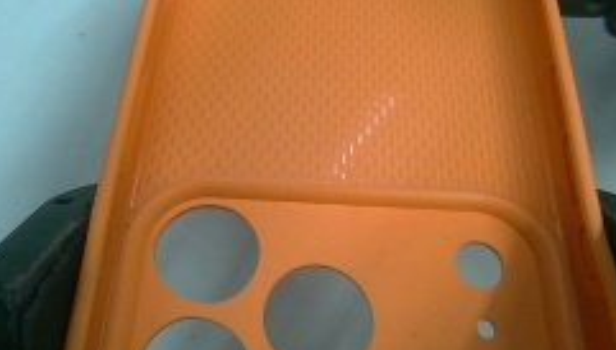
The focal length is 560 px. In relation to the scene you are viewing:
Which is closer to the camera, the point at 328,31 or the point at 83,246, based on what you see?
the point at 83,246

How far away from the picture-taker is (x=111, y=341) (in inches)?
3.03

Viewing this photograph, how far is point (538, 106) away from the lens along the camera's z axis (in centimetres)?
10.1

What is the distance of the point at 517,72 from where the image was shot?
10.5 cm

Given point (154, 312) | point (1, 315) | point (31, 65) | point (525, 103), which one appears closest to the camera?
point (1, 315)

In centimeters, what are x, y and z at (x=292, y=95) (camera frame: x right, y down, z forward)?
(-0.3, -1.4, 10.0)

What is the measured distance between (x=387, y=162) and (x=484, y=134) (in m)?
0.018

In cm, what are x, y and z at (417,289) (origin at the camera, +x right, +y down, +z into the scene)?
(1.7, 1.7, 8.5)

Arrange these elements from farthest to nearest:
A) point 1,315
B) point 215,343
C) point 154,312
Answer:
point 215,343 → point 154,312 → point 1,315

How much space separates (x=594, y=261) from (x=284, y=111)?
5.4 centimetres

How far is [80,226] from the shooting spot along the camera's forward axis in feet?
0.256

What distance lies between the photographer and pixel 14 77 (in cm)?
17.2

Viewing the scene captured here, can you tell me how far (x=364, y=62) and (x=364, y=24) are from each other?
0.012m

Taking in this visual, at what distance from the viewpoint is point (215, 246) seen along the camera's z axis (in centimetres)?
16.3

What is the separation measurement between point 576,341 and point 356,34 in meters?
0.067

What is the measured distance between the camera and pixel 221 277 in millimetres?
160

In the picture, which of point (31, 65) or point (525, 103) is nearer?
point (525, 103)

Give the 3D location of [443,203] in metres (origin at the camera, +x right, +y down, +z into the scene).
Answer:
(0.022, 0.005, 0.091)

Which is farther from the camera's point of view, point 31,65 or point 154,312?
point 31,65

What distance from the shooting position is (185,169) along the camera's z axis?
90 millimetres

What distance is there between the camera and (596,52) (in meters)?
0.207

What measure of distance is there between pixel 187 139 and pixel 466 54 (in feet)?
0.182

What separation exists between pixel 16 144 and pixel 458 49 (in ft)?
0.432
